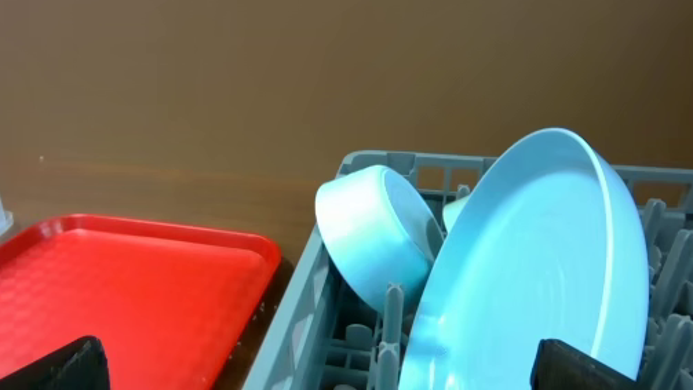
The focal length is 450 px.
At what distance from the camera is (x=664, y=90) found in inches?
20.58

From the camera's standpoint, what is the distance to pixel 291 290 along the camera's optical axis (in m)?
0.262

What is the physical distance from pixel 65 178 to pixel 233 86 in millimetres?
295

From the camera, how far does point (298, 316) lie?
25.4 cm

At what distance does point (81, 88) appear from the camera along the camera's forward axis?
62.4 cm

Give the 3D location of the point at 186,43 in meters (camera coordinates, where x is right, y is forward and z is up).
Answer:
(-0.211, 0.576, 0.199)

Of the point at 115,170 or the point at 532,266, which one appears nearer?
the point at 532,266

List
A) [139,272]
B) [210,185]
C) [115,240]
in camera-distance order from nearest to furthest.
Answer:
[139,272] → [115,240] → [210,185]

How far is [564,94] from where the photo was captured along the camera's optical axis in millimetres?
539

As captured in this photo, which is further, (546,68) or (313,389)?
(546,68)

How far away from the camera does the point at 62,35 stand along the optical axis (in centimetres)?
59.4

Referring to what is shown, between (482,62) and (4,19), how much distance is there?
0.651 metres

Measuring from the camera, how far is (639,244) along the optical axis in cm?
14.4

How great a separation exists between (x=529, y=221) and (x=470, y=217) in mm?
41

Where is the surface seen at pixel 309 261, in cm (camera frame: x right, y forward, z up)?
(-2.4, 28.9, -4.3)

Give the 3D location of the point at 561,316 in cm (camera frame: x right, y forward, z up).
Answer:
(9.6, 20.4, -5.4)

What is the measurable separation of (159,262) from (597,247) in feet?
1.310

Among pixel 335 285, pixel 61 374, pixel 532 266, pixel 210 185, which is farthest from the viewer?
pixel 210 185

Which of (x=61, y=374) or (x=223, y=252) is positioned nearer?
(x=61, y=374)

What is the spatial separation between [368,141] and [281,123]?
11.9 cm

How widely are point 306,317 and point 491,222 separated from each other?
0.127 m

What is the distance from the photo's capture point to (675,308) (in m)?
0.386

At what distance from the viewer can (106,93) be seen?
2.037ft
